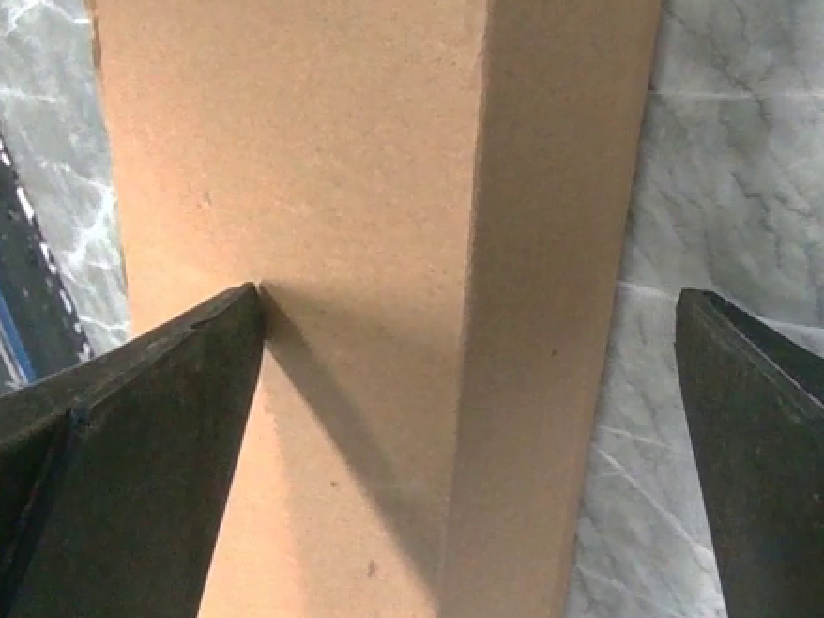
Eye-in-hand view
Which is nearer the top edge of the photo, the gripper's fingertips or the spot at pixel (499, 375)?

the gripper's fingertips

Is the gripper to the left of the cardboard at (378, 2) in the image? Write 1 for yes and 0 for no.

0

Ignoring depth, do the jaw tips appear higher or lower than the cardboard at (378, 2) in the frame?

lower

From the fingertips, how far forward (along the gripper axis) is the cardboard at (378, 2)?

0.4 in

